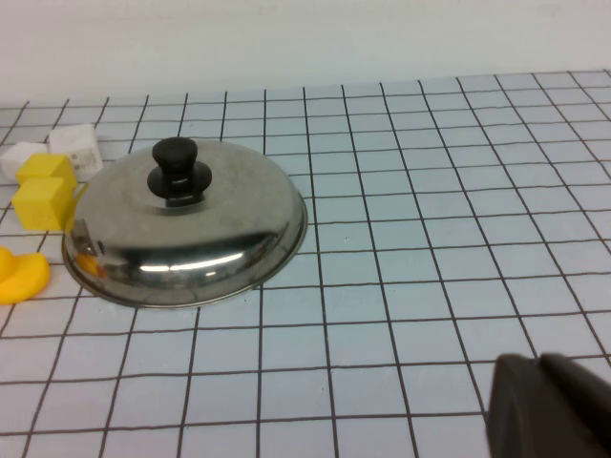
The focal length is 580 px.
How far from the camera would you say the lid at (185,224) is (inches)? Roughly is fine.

About 18 in.

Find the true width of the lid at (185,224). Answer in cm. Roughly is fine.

Best guess: 13 cm.

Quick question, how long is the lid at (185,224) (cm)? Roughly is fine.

I'd say 20 cm.

